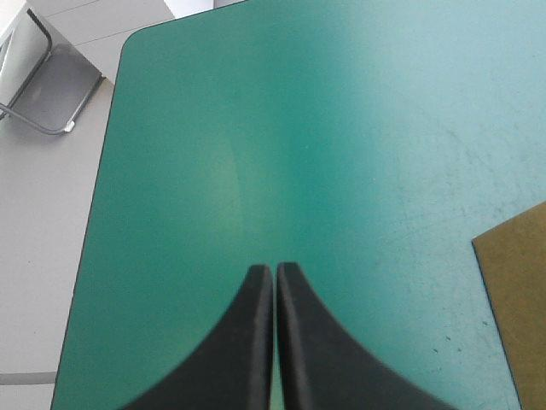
Prompt: Check the photo: how much farther is the grey floor at <34, 214> than the point at <280, 273> in m? Tell me briefly.
Response: Looks like 1.369 m.

Prompt: I'd like to know the distance between the grey floor at <34, 214> and the bent dark tube at <34, 125>. Measure in m. Tell me briefly.
Response: roughly 0.359 m

Prompt: closest to cam between the bent dark tube at <34, 125> and the point at <390, 103>? Answer in a sentence.
Response: Pretty sure it's the point at <390, 103>.

Prompt: How far is the point at <95, 90> from me, looking through this camera in m? Tell me briefly.
Response: Approximately 1.642 m.

Prompt: What's the range from the camera to the point at <532, 227> in m? Tell me briefly.
Response: Close to 0.332 m.

Prompt: Give me the direct distance from the point at <357, 35> to the point at <390, 103>. Measure in m. Answer in a sentence.
Response: That's roughly 0.096 m.

Prompt: Quick one: depth of the point at <537, 134> in m? Tell me briefly.
Response: Around 0.363 m.

Prompt: Tell me if the point at <335, 270> is nearer to the camera than 0.2 m. Answer yes or no.
Response: no

